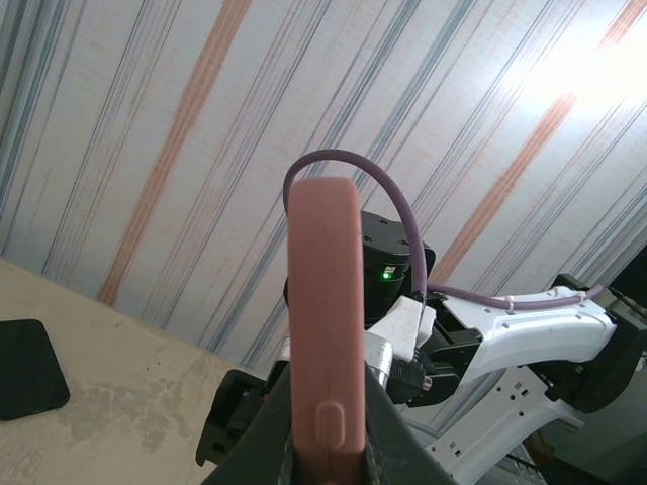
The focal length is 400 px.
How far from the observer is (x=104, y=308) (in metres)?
0.66

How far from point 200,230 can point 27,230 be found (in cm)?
30.5

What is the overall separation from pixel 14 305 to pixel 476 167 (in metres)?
0.76

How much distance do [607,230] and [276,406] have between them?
84.4cm

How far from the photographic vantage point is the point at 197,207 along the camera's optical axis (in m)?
0.69

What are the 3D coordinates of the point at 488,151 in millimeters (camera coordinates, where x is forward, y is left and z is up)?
(667, -288, 151)

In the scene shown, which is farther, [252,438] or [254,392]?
[254,392]

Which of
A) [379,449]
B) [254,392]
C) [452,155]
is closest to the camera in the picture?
[379,449]

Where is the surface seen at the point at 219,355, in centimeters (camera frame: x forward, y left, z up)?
(78.5, 19.9, -23.0)

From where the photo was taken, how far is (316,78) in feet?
2.04

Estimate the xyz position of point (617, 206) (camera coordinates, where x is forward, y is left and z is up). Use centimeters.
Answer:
(70.5, -53.9, 6.0)

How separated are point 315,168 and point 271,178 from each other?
0.08m

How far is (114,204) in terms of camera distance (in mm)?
679

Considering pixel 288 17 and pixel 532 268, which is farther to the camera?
pixel 532 268

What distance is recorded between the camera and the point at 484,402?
0.46 m

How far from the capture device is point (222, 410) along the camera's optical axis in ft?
0.63

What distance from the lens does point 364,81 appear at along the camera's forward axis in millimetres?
625

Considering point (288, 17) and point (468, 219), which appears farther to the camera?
point (468, 219)

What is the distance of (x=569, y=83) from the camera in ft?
2.08

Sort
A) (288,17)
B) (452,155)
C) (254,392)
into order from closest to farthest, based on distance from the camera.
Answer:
(254,392) → (288,17) → (452,155)

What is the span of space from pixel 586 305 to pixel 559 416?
0.416ft

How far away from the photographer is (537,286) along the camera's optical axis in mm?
753

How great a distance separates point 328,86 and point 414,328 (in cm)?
54.0
